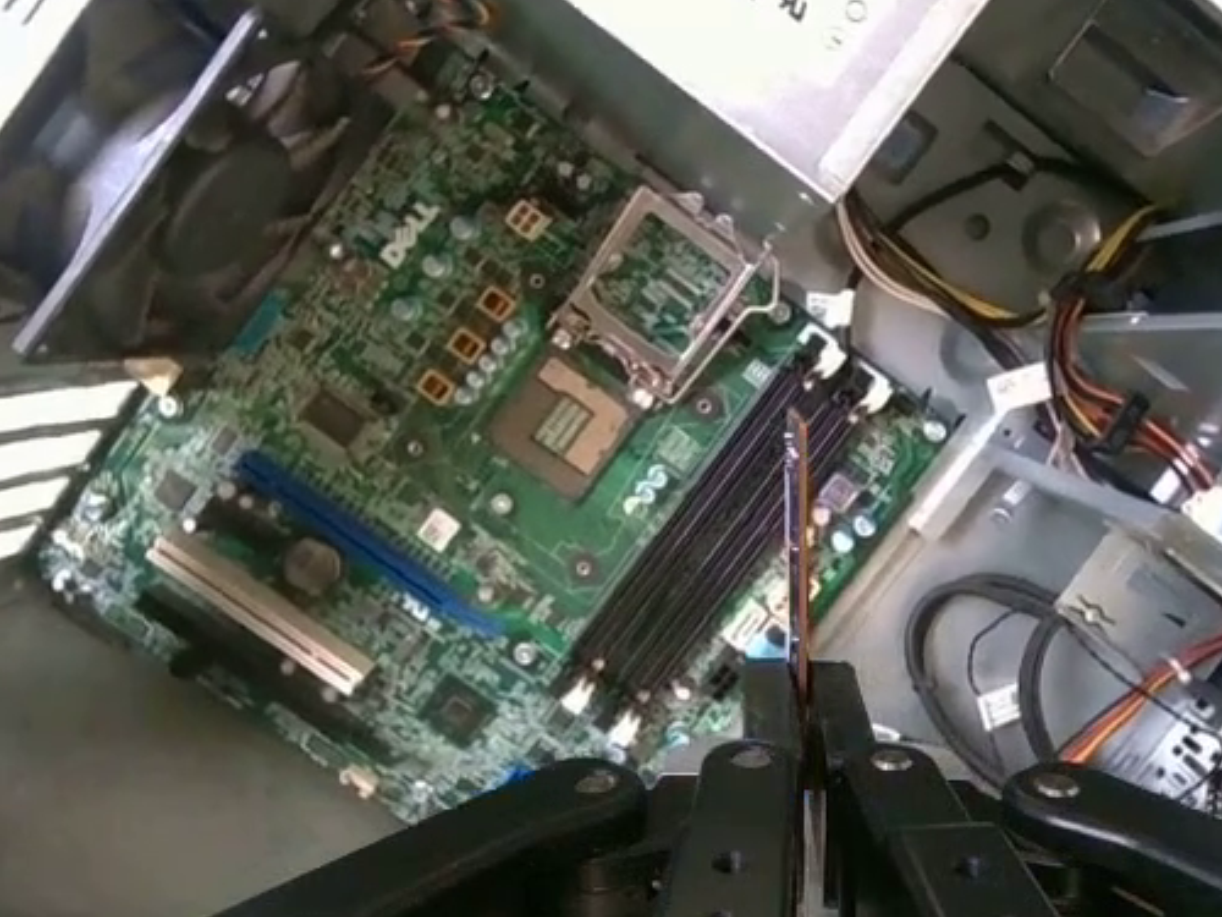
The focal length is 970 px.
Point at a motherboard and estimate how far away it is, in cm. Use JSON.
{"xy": [450, 526], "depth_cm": 35.4}
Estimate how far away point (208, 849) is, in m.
0.299
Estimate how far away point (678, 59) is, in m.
0.204
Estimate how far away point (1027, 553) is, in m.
0.378
